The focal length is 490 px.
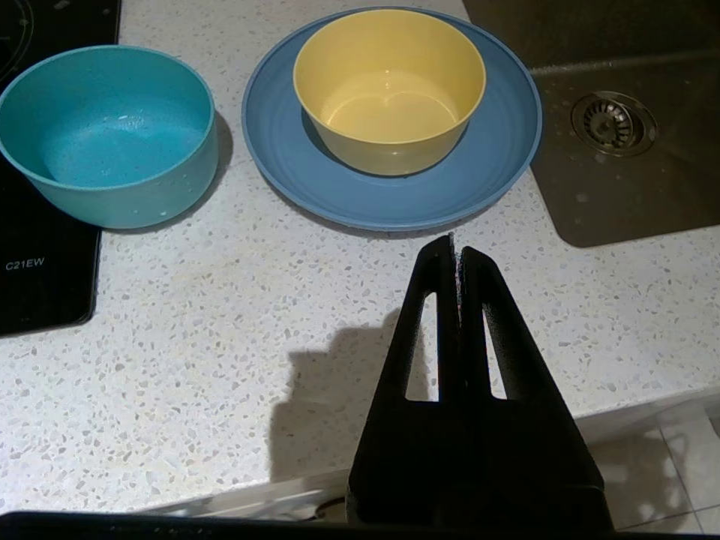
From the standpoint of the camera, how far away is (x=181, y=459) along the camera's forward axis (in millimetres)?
231

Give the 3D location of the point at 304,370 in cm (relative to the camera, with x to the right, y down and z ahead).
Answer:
(-2.7, 5.1, 25.0)

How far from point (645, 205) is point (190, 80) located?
0.504 m

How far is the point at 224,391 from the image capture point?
9.65 inches

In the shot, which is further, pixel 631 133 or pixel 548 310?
pixel 631 133

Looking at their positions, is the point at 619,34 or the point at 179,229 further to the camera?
the point at 619,34

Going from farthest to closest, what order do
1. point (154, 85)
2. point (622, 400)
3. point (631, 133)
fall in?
point (631, 133) > point (154, 85) > point (622, 400)

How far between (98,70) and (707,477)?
1.196 meters

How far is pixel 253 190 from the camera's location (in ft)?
0.982

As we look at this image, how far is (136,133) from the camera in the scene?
0.315 meters

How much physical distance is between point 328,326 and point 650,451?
3.282ft

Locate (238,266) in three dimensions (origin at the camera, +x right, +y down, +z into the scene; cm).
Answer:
(-6.7, -0.2, 27.7)

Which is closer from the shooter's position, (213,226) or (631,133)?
(213,226)

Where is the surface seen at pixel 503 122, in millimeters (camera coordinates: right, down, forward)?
(94, -96, 309)

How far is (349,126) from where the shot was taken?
313mm

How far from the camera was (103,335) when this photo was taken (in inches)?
10.23

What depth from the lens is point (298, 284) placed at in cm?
27.2

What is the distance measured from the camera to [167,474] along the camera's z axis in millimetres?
228

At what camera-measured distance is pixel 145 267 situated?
278 mm

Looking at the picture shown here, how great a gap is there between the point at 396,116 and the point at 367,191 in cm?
6.1

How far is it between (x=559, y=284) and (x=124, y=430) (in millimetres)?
237

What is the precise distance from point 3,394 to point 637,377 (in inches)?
12.55

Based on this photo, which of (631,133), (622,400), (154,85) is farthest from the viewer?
(631,133)
